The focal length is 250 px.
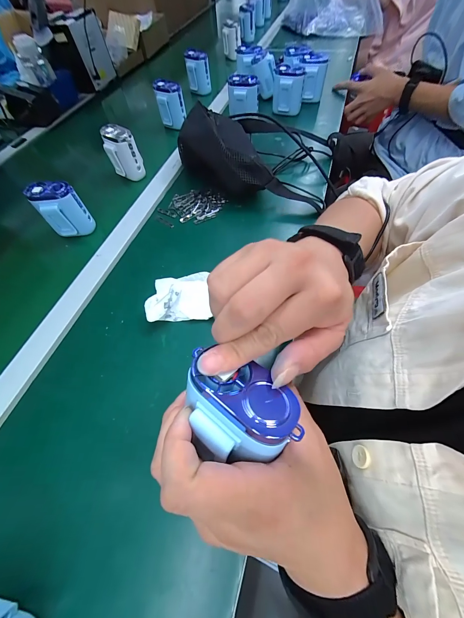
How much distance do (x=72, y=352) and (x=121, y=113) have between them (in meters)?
0.892

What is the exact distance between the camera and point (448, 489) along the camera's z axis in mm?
142

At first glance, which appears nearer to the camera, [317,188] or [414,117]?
[317,188]

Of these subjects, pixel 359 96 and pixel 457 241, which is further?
pixel 359 96

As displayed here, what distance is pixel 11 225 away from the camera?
2.286 feet

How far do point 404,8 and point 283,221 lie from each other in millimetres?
1431

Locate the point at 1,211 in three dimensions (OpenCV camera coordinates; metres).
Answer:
(-0.616, -0.261, 0.664)

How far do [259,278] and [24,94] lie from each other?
897mm

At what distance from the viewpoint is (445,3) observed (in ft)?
1.821

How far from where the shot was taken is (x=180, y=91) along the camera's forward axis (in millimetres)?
576

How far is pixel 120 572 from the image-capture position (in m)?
0.216

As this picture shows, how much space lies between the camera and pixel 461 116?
0.512m

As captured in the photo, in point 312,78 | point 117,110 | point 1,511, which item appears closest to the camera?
point 1,511

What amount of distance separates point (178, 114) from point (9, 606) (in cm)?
81.6

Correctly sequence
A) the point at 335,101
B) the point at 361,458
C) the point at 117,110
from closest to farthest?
the point at 361,458
the point at 335,101
the point at 117,110

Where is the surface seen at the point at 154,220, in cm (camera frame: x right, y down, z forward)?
(-14.0, -16.1, 45.1)

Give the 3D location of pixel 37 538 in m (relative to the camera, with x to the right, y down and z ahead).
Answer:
(-0.182, 0.215, 0.232)

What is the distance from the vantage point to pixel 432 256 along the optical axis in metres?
0.209

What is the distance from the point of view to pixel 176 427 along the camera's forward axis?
0.128 meters

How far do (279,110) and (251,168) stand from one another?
1.077ft

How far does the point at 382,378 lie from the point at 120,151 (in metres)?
0.560

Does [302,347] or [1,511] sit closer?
[302,347]

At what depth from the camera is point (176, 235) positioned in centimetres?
42.8
